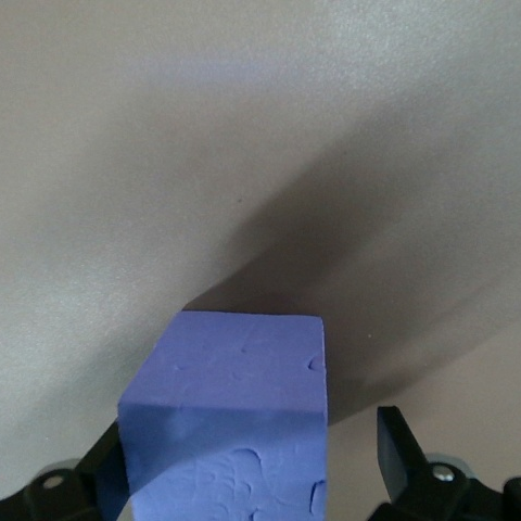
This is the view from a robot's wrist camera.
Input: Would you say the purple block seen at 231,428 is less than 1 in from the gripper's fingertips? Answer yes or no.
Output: No.
